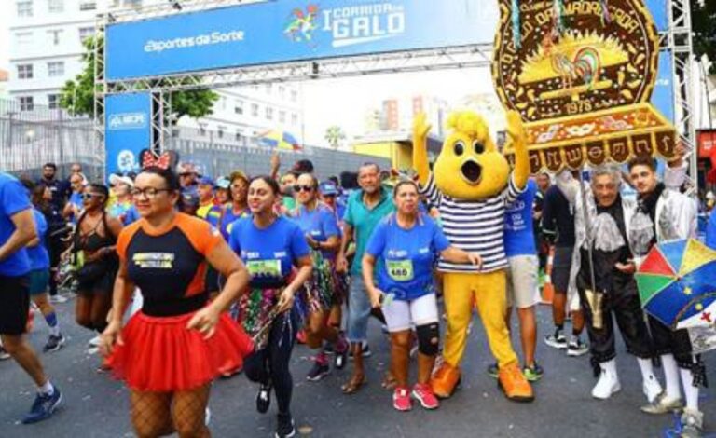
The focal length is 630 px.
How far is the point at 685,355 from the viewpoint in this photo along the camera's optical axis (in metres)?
3.74

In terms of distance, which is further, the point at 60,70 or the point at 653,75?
the point at 60,70

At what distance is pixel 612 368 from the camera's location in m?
4.41

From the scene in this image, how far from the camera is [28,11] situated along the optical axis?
1773 inches

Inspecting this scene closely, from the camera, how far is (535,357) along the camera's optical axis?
5.47 m

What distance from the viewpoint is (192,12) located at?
13453mm

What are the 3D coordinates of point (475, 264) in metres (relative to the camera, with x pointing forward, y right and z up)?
(4.30, 0.80, -0.31)

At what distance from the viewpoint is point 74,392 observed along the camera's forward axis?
16.2 feet

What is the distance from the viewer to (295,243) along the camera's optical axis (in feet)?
13.0

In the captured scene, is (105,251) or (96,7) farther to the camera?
(96,7)

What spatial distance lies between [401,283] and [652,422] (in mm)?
1789

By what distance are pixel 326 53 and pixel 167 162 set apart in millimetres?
8132

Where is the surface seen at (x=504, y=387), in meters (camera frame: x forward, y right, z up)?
(4.46, 1.04, -1.20)

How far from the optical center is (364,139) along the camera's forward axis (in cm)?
3331

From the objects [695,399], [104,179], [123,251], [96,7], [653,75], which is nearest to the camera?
[123,251]

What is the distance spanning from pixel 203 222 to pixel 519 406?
8.43ft

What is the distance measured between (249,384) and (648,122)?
355cm

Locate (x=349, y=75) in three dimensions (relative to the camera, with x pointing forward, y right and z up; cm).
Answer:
(1298, -18, 296)

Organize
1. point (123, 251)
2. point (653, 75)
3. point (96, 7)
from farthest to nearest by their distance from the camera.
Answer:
point (96, 7)
point (653, 75)
point (123, 251)

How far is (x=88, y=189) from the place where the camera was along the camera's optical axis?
5.25 meters

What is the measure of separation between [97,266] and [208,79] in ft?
32.4

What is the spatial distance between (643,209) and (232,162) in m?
11.9
